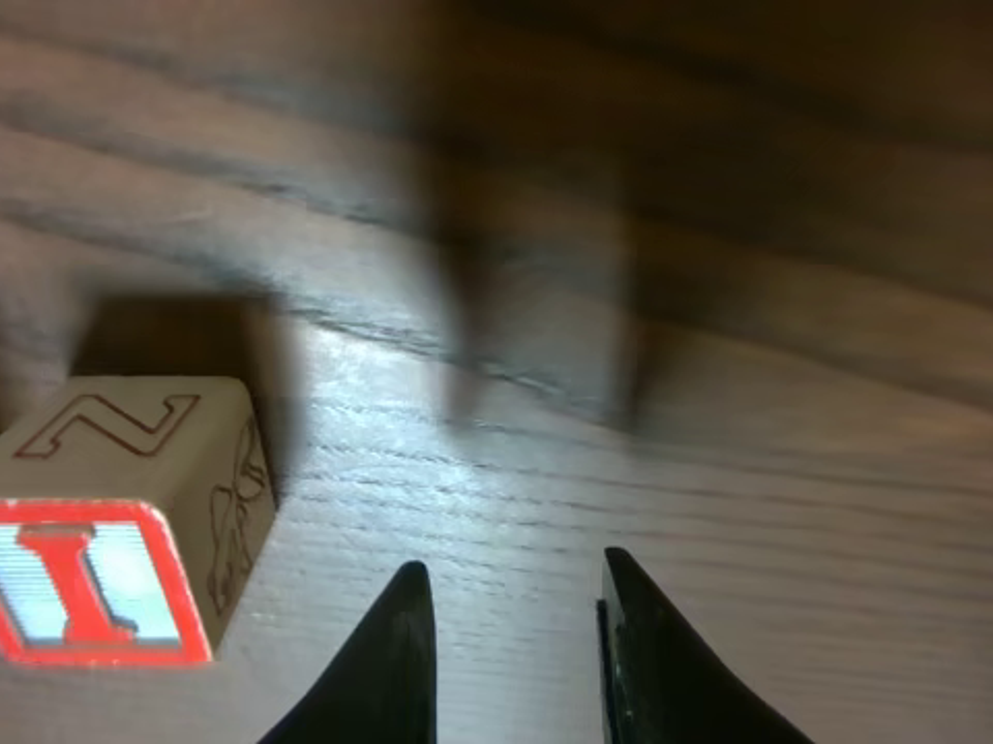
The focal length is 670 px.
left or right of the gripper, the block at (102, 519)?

Left for the block at (102, 519).

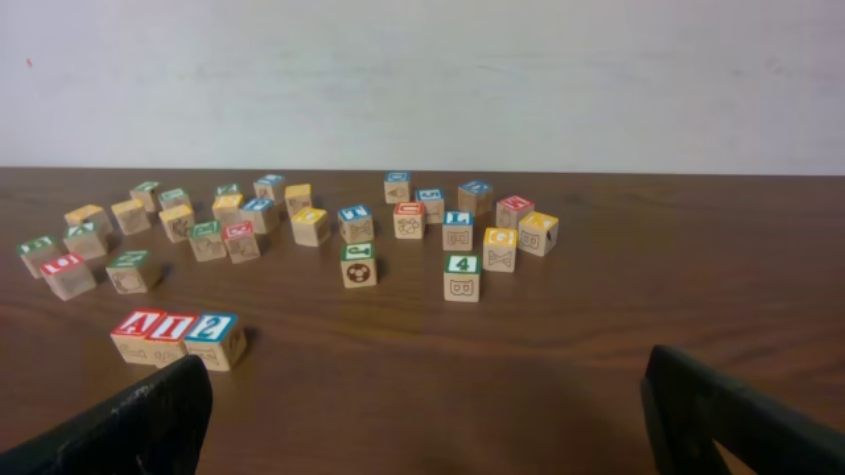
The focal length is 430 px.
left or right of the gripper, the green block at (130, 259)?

Left for the green block at (130, 259).

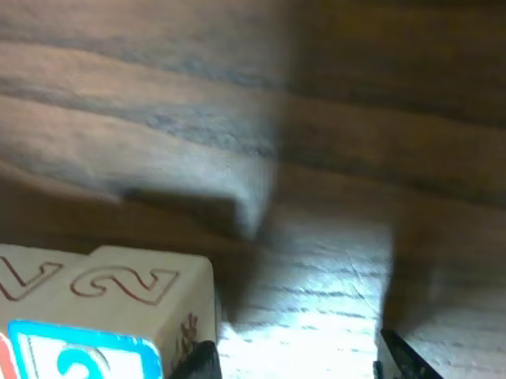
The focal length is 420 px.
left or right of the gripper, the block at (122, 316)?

Left for the block at (122, 316).

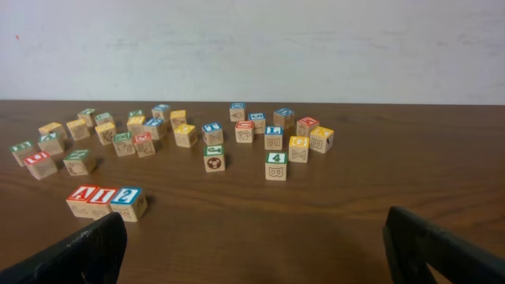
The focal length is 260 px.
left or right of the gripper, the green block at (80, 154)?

Left for the green block at (80, 154).

